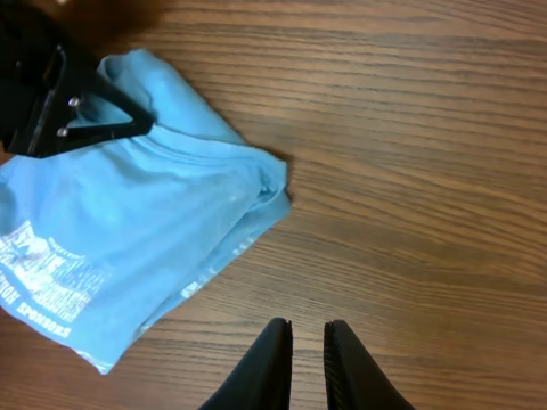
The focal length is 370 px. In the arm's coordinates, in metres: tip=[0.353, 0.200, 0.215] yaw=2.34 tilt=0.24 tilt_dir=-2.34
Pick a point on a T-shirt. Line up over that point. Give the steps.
T-shirt: pixel (116, 251)
Where the gripper would land: (310, 194)
Error right in the picture ≈ -0.157 m
Error up in the picture ≈ -0.043 m
Picture right, in the arm's axes = (cos(yaw), sin(yaw)) = (cos(2.34), sin(2.34)) = (-0.696, 0.718)
Picture up, in the arm's axes = (-sin(yaw), cos(yaw)) = (-0.718, -0.696)
Move = error right × picture right + error up × picture up = -0.157 × (-0.696, 0.718) + (-0.043) × (-0.718, -0.696) = (0.140, -0.083) m
New position = tip + move = (0.353, 0.200) + (0.140, -0.083) = (0.493, 0.117) m
Distance to move = √(0.140² + (-0.083)²) = 0.163 m
Lined up before the move (within 0.02 m)? 0.163 ≥ 0.02, so no
